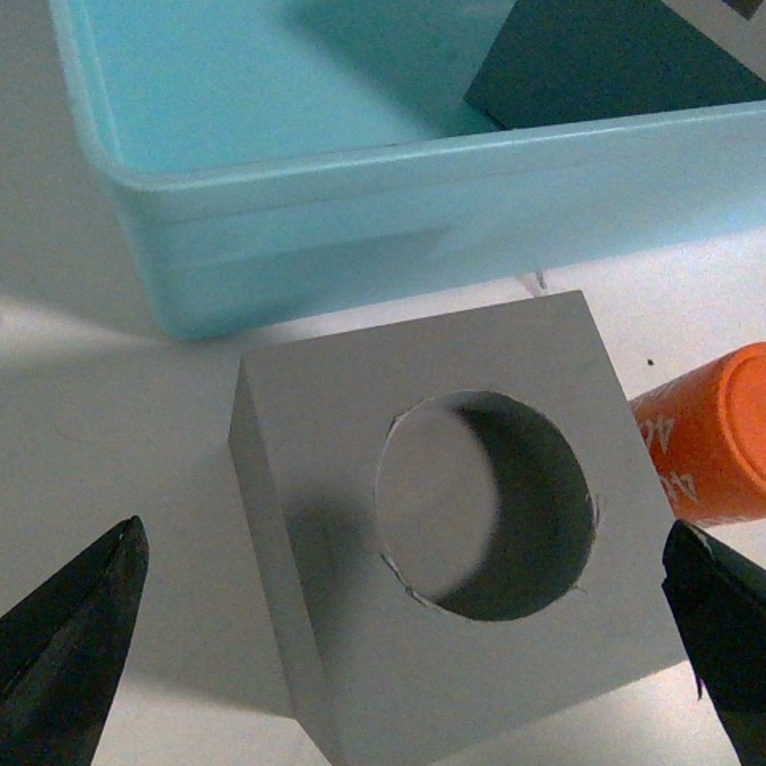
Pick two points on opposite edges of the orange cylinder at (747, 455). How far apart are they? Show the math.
Actual size ≈ 4.3 cm
Opposite edges: (732, 353), (756, 517)
Size in pixels = √((756 − 732)² + (517 − 353)²) = 166 px
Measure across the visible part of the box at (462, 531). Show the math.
Actual size ≈ 8.7 cm
Opposite edges: (412, 321), (509, 728)
Size in pixels = √((509 − 412)² + (728 − 321)²) = 418 px
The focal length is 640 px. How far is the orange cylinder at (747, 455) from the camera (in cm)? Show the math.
Depth = focal length × actual size ÷ size in pixels = 640 × 4.3 ÷ 166 = 16.6 cm
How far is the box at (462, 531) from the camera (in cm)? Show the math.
Depth = focal length × actual size ÷ size in pixels = 640 × 8.7 ÷ 418 = 13.3 cm
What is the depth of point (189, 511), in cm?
20.1
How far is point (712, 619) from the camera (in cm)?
8.8
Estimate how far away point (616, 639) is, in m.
0.132
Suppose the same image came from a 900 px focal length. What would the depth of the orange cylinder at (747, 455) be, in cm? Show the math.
Depth = focal length × actual size ÷ size in pixels = 900 × 4.3 ÷ 166 = 23.3 cm
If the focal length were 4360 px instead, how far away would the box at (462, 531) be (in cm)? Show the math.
Depth = focal length × actual size ÷ size in pixels = 4360 × 8.7 ÷ 418 = 90.7 cm
